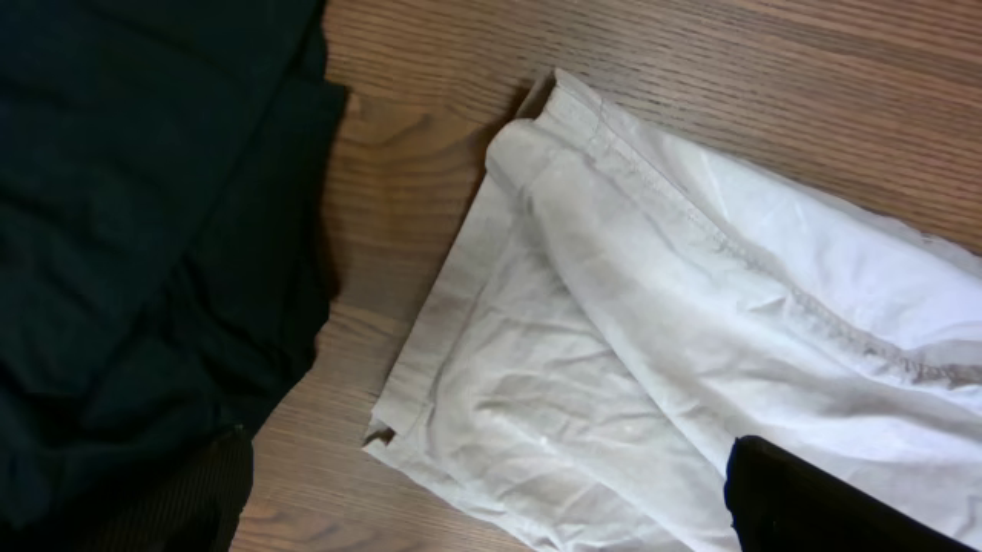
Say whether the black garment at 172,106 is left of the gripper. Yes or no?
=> Yes.
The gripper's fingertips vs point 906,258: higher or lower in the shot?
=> Lower.
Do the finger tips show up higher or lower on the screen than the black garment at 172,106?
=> Lower.
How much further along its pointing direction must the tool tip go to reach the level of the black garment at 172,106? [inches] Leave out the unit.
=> 7.6
